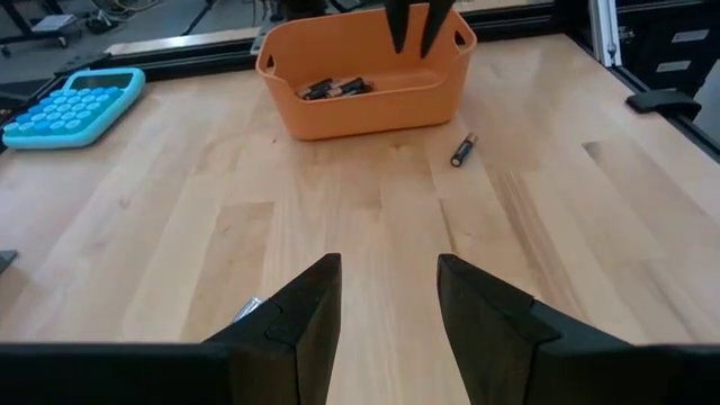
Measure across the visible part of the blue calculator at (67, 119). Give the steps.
Real span ≈ 16.0 cm
Opposite edges: (30, 148), (134, 69)
Span in the image = √((134 − 30)² + (148 − 69)²) = 131 px
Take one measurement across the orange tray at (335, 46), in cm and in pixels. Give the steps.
Real span ≈ 18.0 cm
Opposite edges: (267, 84), (469, 59)
Span in the image = √((469 − 267)² + (84 − 59)²) = 204 px
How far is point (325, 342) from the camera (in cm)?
7.8
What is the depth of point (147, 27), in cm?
352.0
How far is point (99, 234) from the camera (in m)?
0.31
